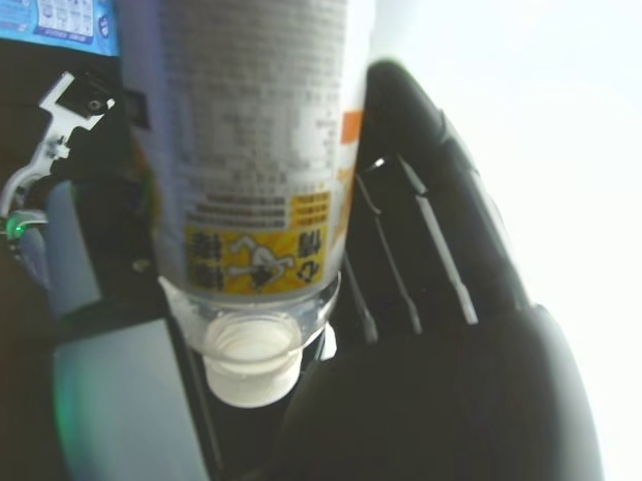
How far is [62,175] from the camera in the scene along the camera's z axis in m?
0.277

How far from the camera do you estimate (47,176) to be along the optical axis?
27.3 centimetres

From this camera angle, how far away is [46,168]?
0.891 ft

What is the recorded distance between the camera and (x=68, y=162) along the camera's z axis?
0.917 ft
